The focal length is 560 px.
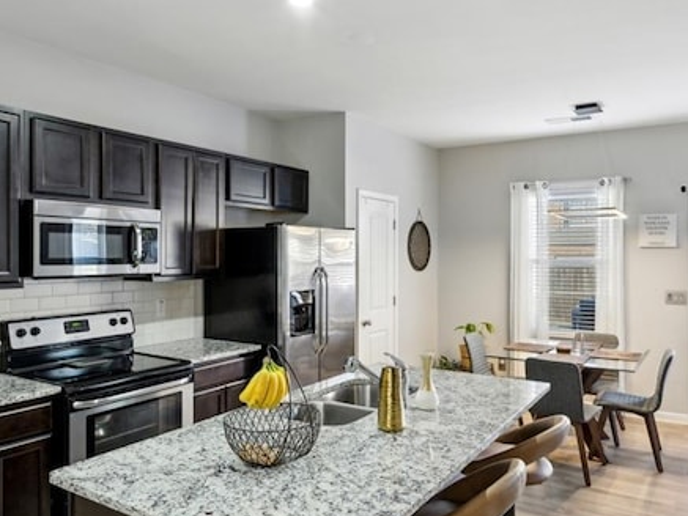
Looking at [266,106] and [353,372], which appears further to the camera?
[266,106]

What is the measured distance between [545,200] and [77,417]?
4638mm

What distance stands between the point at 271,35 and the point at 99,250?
5.14ft

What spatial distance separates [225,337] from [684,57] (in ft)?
11.9

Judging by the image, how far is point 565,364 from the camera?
3.63 metres

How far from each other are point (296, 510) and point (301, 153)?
3945 millimetres

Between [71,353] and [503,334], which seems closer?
[71,353]

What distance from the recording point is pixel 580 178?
215 inches

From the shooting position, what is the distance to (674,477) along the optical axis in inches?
145

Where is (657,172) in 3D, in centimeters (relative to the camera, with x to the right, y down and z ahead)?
(297, -81, 506)

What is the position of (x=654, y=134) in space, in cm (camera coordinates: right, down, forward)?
(295, -118, 508)

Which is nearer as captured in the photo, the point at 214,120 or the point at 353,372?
the point at 353,372

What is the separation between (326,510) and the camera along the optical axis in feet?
4.56

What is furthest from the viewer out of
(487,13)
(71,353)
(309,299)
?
(309,299)

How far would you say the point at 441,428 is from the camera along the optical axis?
78.7 inches

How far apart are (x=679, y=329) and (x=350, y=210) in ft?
10.7

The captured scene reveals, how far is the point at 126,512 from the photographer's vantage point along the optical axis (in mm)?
1442

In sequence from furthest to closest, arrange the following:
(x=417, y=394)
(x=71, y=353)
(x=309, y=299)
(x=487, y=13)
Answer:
(x=309, y=299) > (x=71, y=353) > (x=487, y=13) > (x=417, y=394)

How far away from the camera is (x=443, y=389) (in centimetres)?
258

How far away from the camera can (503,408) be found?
7.37ft

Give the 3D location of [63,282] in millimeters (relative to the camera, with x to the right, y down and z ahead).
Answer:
(-1692, 151, 3543)

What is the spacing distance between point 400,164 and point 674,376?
3.32 metres

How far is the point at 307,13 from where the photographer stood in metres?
2.90
